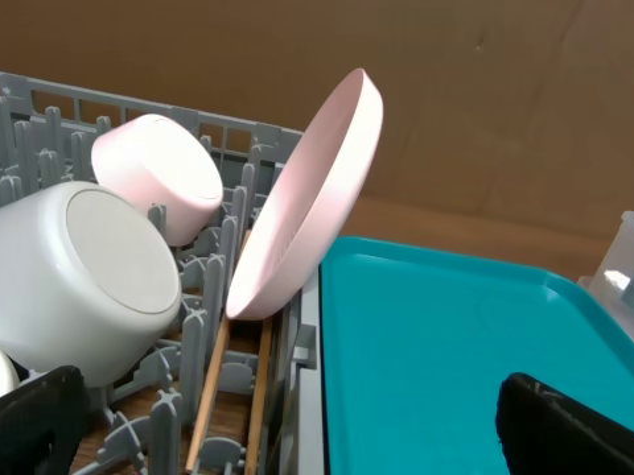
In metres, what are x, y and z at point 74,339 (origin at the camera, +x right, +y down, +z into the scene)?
(-0.113, 0.048, 0.192)

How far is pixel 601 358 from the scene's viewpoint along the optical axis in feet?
1.346

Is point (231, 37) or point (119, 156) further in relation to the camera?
point (231, 37)

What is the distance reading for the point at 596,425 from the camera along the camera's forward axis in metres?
0.071

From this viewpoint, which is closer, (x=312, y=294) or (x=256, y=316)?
(x=312, y=294)

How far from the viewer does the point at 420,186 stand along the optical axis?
2.052 ft

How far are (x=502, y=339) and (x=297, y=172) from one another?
9.49 inches

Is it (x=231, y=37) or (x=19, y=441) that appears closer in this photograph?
(x=19, y=441)

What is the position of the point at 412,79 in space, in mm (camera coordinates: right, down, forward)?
(120, -199, 547)

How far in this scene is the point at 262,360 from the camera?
0.931ft

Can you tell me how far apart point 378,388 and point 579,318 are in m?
0.272

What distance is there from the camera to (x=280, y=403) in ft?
0.751

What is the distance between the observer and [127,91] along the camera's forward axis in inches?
21.30

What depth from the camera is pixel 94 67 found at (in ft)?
1.718

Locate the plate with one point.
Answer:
[313, 198]

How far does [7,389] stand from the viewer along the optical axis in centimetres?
14.1

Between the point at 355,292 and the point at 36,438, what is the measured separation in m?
0.350

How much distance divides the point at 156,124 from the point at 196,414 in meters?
0.229
